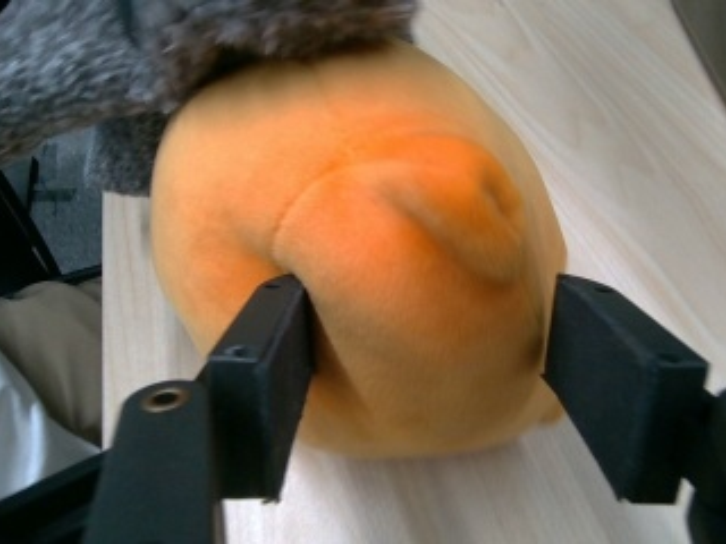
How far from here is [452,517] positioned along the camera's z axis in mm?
158

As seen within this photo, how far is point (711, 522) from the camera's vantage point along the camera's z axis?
0.209 ft

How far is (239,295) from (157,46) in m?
0.06

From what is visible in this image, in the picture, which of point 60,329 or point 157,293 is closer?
point 157,293

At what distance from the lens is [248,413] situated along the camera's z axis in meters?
0.07

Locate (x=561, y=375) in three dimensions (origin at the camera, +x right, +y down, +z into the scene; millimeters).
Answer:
(38, 20, 93)

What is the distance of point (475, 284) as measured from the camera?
8.5 centimetres

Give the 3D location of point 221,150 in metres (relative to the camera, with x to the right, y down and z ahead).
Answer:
(-0.032, -0.028, 0.114)

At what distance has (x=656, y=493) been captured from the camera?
0.07 metres

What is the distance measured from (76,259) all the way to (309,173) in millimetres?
1182

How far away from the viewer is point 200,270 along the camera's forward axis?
9.9 centimetres

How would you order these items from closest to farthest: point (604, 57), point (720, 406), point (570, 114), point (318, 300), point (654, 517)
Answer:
point (720, 406) < point (318, 300) < point (654, 517) < point (570, 114) < point (604, 57)

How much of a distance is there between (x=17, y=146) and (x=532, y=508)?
0.18m

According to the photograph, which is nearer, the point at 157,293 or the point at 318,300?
the point at 318,300

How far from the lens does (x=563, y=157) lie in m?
0.24

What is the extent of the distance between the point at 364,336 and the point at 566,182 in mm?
182

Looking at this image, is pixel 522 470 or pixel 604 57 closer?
pixel 522 470

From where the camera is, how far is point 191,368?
0.20 metres

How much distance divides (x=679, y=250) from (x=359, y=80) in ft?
0.54

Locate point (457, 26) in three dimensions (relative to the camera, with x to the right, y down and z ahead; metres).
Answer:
(0.061, -0.159, 0.314)

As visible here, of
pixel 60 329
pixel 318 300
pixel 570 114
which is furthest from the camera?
pixel 60 329

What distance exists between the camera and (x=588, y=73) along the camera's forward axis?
27.3 cm

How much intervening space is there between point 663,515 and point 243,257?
0.498 feet
